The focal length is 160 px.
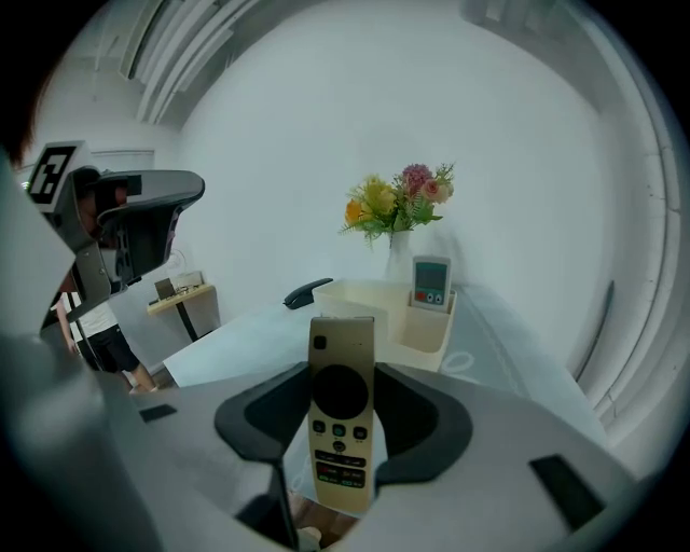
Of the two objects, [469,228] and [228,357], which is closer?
[228,357]

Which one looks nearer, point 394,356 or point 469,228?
point 394,356

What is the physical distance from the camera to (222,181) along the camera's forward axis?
83.3 centimetres

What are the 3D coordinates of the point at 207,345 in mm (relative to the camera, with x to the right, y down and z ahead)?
(-350, 166, 327)

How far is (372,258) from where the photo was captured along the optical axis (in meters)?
0.62

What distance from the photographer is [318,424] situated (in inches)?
3.37

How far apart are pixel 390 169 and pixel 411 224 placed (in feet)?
0.97

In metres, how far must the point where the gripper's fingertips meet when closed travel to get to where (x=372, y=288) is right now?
0.26

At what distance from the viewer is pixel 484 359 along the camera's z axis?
7.97 inches

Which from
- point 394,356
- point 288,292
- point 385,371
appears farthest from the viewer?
point 288,292

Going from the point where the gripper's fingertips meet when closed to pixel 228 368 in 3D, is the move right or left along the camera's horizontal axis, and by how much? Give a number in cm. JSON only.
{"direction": "left", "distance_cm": 22.2}

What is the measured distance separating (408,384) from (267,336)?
37.9 cm

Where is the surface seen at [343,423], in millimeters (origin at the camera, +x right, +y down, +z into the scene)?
(-1, 90, 84)

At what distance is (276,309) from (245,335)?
0.500ft

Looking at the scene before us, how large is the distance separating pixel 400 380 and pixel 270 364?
0.924 feet

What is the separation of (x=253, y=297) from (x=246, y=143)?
0.95 metres

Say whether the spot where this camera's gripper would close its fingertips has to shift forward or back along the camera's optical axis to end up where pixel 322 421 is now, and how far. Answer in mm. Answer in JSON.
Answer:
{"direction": "back", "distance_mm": 21}

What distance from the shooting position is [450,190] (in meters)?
0.31

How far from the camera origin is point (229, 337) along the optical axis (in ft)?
1.19

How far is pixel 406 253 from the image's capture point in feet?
1.26

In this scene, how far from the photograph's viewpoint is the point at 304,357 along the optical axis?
11.29 inches

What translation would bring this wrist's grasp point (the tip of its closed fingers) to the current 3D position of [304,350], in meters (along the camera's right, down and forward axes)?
(-0.073, 0.088, 0.200)

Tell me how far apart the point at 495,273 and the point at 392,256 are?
0.41 metres

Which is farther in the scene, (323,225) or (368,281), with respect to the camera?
(323,225)

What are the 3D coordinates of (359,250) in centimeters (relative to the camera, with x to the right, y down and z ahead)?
(5.9, -11.8, 63.3)

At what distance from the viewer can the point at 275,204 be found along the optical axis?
723mm

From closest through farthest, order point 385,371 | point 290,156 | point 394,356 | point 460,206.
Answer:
point 385,371 → point 394,356 → point 460,206 → point 290,156
